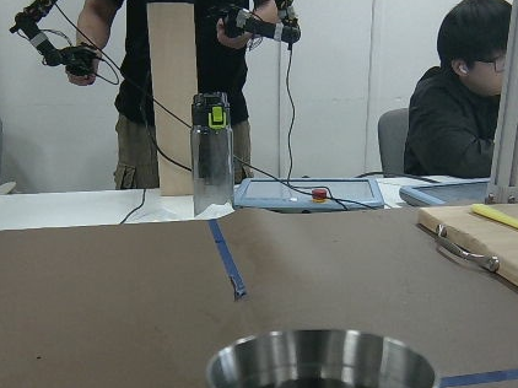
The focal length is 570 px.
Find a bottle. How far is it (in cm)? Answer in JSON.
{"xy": [211, 145], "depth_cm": 90.4}
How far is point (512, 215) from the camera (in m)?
0.64
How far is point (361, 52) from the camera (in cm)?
257.0
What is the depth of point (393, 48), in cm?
259.7
